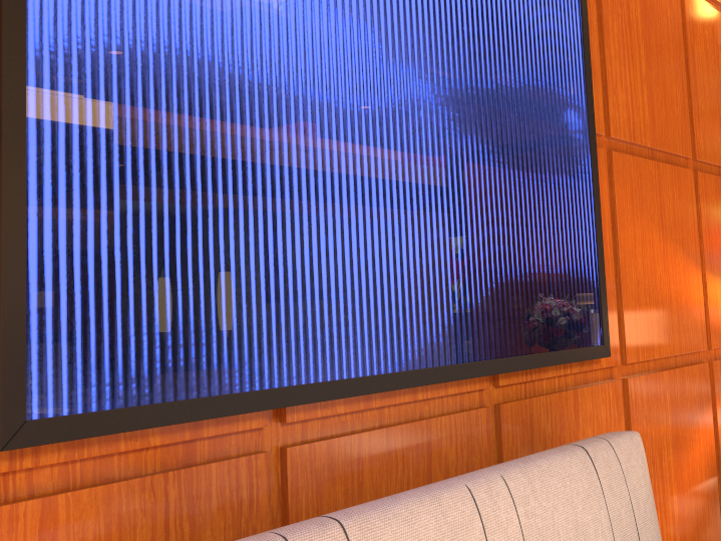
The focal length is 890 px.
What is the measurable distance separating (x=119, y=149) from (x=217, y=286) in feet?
1.04

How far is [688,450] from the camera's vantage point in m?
3.40

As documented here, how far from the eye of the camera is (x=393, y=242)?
82.3 inches

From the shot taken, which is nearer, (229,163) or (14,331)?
(14,331)

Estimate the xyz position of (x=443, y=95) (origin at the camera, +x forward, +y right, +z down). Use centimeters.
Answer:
(228, 22, -45)

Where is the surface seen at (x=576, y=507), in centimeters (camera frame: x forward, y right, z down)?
(218, 53, 58)

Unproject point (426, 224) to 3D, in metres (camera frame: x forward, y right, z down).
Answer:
(2.19, 0.16, -0.11)

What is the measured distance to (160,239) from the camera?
1.61 meters

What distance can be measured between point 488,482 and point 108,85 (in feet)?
3.80

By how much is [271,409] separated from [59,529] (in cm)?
44

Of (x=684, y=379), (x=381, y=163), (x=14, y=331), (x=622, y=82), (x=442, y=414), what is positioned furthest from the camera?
(x=684, y=379)

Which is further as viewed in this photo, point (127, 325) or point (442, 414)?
point (442, 414)

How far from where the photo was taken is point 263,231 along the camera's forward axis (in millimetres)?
1792

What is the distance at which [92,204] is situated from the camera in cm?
152

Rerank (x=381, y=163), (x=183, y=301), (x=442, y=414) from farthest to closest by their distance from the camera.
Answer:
(x=442, y=414), (x=381, y=163), (x=183, y=301)

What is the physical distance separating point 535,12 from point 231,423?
1.61 m

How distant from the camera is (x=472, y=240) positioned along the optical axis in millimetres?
2330

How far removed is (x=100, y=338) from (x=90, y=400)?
102 mm

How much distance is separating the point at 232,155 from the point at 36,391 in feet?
1.89

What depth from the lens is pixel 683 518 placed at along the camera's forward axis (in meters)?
3.32

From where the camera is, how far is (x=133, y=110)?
158cm

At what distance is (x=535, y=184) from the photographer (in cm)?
259

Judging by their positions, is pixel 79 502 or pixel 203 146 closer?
pixel 79 502
